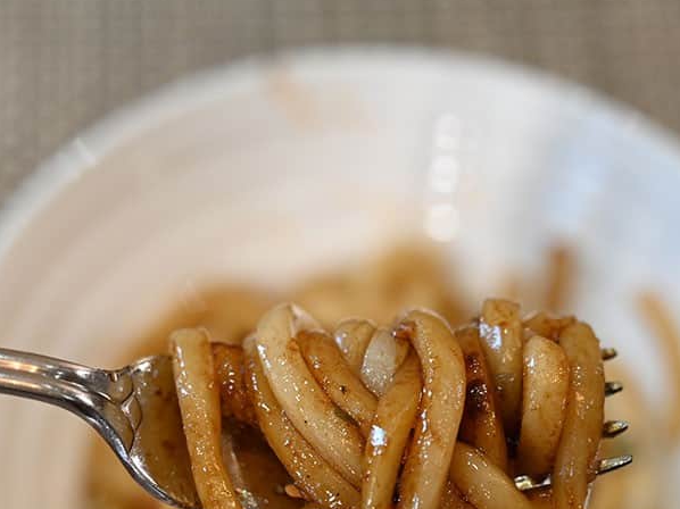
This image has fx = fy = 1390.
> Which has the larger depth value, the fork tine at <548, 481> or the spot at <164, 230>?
spot at <164, 230>
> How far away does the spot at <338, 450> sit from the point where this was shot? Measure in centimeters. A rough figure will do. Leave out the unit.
18
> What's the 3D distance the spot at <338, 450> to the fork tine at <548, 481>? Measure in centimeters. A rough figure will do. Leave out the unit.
3
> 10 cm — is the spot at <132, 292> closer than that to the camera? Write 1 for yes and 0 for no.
0
